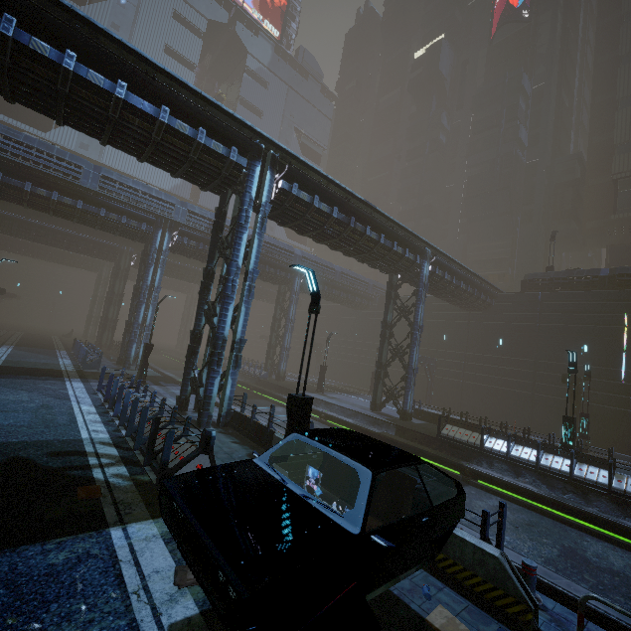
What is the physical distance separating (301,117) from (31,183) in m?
57.4

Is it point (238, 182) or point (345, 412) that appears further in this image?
point (345, 412)

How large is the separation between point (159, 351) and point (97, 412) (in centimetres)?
4352

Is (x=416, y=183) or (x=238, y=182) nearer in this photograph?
(x=238, y=182)

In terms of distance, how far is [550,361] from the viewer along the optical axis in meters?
26.9

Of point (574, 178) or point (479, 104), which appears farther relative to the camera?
point (479, 104)

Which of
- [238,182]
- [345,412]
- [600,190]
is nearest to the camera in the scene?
[238,182]

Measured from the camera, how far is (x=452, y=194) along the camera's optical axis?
53.6m

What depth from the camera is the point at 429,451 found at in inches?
626

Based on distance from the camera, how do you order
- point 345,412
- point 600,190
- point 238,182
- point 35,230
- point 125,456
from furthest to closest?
point 600,190 > point 35,230 > point 345,412 > point 238,182 > point 125,456

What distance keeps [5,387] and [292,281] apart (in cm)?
2493

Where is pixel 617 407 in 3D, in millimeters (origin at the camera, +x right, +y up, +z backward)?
(21945, -6717, -23063)

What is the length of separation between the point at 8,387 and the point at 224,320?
1019 cm

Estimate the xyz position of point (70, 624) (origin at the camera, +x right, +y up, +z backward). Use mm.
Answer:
(-2922, -3681, -3797)

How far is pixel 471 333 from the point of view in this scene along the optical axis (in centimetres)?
3197

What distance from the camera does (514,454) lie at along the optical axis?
15.2m

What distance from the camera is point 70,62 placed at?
30.8 ft

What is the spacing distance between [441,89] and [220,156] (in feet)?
198

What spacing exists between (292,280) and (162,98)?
80.6ft

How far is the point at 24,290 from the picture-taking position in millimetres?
63631

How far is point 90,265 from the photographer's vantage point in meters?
46.9

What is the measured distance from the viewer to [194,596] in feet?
14.7

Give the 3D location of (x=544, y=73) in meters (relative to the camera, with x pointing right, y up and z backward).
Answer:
(33.34, 35.35, -46.27)
